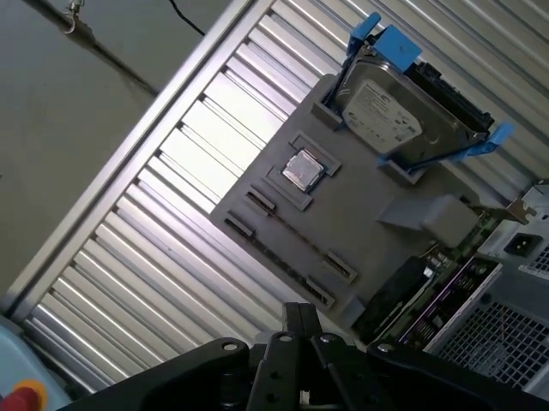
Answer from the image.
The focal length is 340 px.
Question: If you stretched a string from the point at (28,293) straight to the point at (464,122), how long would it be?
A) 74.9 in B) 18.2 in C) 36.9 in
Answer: B) 18.2 in

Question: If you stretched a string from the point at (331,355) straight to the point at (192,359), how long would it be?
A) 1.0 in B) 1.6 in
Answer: B) 1.6 in

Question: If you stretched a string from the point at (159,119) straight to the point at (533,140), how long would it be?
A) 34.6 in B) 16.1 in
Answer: B) 16.1 in

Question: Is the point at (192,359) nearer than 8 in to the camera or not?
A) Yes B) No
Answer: A) Yes

